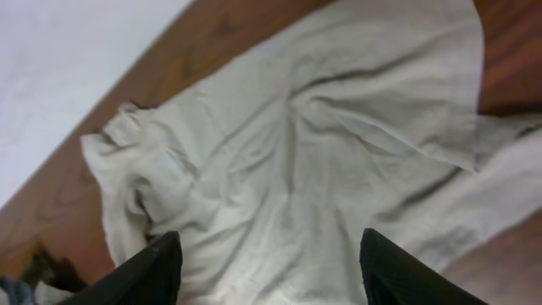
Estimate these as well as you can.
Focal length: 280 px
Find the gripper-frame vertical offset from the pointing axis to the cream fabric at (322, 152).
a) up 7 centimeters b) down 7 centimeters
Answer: b)
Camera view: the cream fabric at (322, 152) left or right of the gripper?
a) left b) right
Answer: b)
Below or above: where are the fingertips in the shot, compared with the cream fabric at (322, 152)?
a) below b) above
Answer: a)
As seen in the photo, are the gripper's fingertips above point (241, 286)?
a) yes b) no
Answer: a)
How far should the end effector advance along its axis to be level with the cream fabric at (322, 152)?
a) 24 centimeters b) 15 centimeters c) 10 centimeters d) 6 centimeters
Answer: a)
